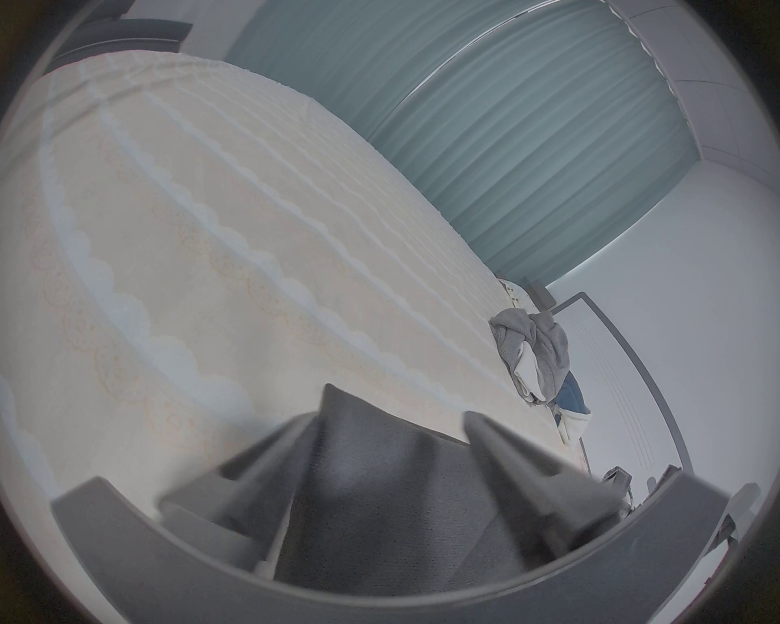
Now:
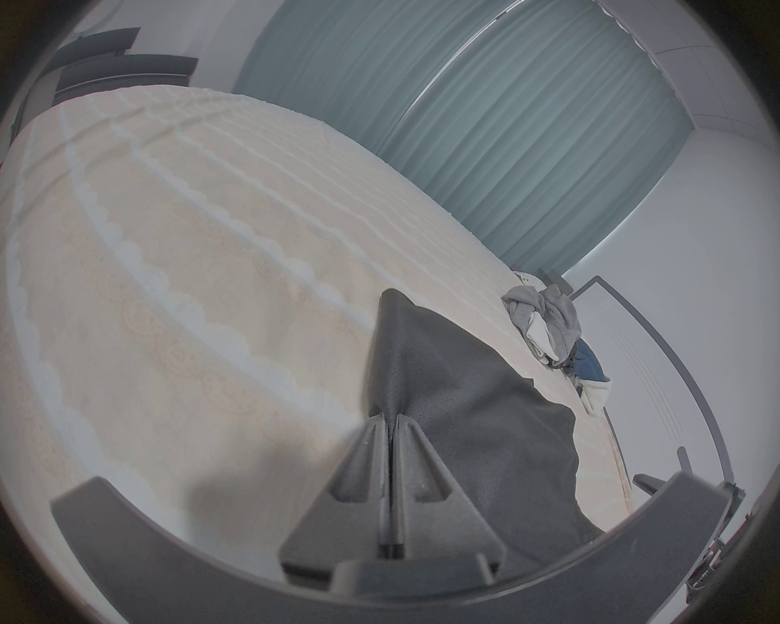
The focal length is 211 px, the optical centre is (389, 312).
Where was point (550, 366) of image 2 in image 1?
[534, 403]
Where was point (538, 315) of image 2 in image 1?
[527, 346]
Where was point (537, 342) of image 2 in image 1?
[525, 380]
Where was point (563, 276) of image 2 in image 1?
[547, 287]
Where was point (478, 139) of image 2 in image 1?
[479, 135]
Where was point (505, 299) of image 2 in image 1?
[493, 323]
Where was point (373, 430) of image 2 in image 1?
moved
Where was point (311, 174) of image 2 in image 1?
[261, 159]
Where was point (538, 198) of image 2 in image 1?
[533, 205]
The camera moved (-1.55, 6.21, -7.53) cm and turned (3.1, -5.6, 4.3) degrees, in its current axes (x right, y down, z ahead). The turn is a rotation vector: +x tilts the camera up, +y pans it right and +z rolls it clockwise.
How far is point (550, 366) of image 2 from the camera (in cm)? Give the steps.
Match in image 1: (534, 403)
Lens distortion: too large to triangulate
Estimated depth ≈ 41.7 cm
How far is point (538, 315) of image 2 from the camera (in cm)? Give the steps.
Match in image 1: (527, 346)
Lens distortion: too large to triangulate
Estimated depth ≈ 42.5 cm
